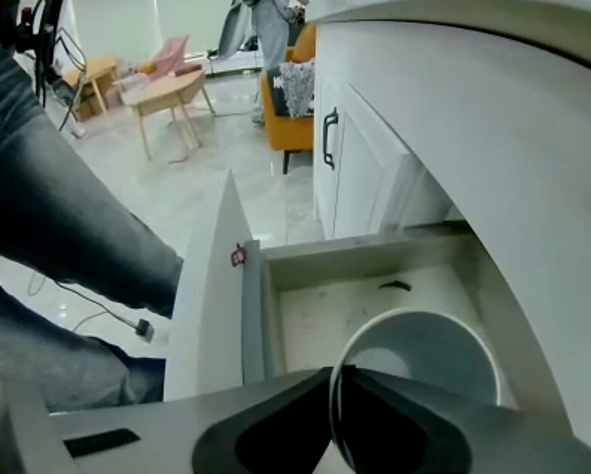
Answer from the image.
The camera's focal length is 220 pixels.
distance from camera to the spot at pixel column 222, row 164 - 1.379m
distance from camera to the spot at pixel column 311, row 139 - 1.078m
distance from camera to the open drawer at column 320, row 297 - 0.215m
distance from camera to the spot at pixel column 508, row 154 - 0.064m
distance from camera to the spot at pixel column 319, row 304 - 0.211m
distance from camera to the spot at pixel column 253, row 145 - 1.508m
